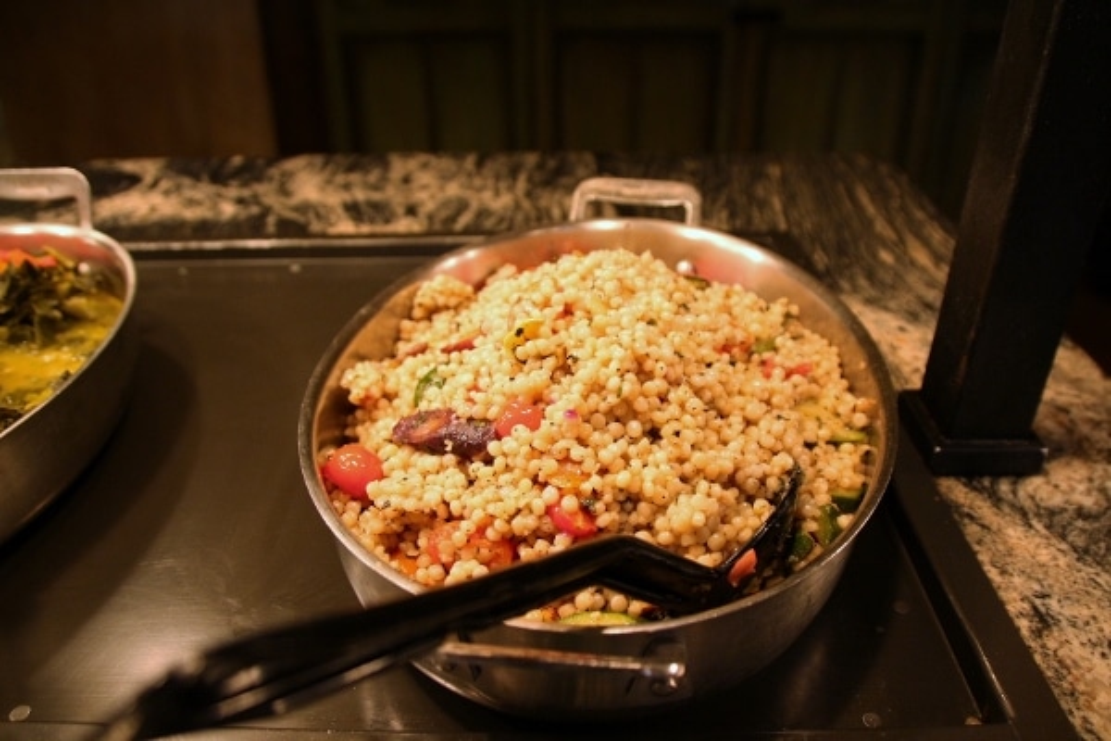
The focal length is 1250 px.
<question>What is the true 3D distance from the large round pan seen at <617, 649> to the pan handle seen at <637, 195>?</question>
<answer>15.1 inches</answer>
<question>Please identify which of the pan handle seen at <637, 195> and the diced tomato seen at <474, 541> is nearest the camera.</question>
<answer>The diced tomato</answer>
<question>Of the large round pan seen at <617, 649> and the pearl couscous seen at <595, 421>, which is a longer way from the camera?</question>
<answer>The pearl couscous</answer>
